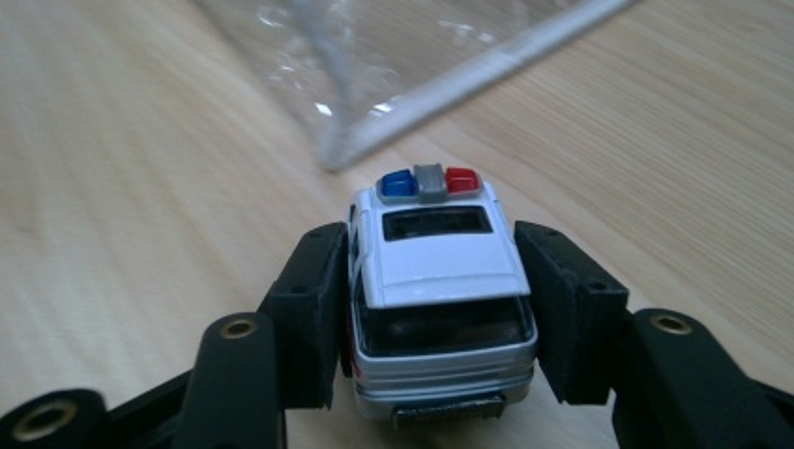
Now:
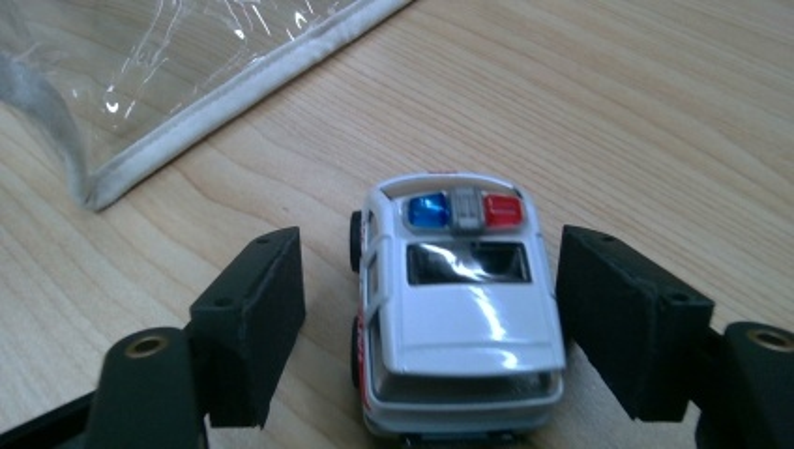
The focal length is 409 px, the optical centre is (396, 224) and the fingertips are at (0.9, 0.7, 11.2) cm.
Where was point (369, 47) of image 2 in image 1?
[547, 68]
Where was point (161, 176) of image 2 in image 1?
[383, 153]
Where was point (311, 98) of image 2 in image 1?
[501, 104]
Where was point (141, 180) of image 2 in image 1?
[368, 153]
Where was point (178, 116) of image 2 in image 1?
[401, 105]
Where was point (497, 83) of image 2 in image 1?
[660, 111]
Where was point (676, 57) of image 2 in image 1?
out of view
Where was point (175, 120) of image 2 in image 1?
[398, 108]
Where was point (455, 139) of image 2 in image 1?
[628, 154]
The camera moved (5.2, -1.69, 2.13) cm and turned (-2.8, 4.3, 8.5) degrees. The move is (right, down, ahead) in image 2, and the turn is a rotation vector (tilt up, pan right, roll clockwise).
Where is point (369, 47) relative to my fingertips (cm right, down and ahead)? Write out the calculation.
Same point in image 1: (547, 68)
Lens distortion: small
With the camera's turn undone = (547, 68) rotated by (2.8, -4.3, -8.5) degrees = (490, 30)
Shift in x = 490 - 369 = 121 px
Pixels from centre = 490 - 396 = 94 px
Depth = (focal length × move right - pixels from centre × move ahead) / shift = (409 × 5.2 - 94 × 2.13) / 121 = (2126.8 - 200.22) / 121 = 1926.58 / 121 = 15.9 cm
Right of the camera = (x - centre x) × depth / focal length = (369 - 396) × 15.9 / 409 = -1.0 cm
Down from the camera = (y - centre y) × depth / focal length = (47 - 224) × 15.9 / 409 = -6.9 cm
From the fingertips = (right, down, depth) - fingertips = (-1.0, -6.9, 15.9) - (0.9, 0.7, 11.2) = (-1.9, -7.6, 4.7) cm
Would the fingertips close on that exact spot? no
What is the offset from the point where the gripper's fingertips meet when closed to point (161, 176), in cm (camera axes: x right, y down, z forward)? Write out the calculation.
Same point in image 1: (383, 153)
Lens distortion: small
With the camera's turn undone = (383, 153) rotated by (2.8, -4.3, -8.5) degrees = (340, 137)
Shift in x = 340 - 161 = 179 px
Pixels from centre = 340 - 396 = -56 px
Depth = (focal length × move right - pixels from centre × move ahead) / shift = (409 × 5.2 - (-56) × 2.13) / 179 = (2126.8 - (-119.28)) / 179 = 2246.08 / 179 = 12.5 cm
Right of the camera = (x - centre x) × depth / focal length = (161 - 396) × 12.5 / 409 = -7.2 cm
Down from the camera = (y - centre y) × depth / focal length = (176 - 224) × 12.5 / 409 = -1.5 cm
From the fingertips = (right, down, depth) - fingertips = (-7.2, -1.5, 12.5) - (0.9, 0.7, 11.2) = (-8.1, -2.2, 1.3) cm
Would the fingertips close on that exact spot? no
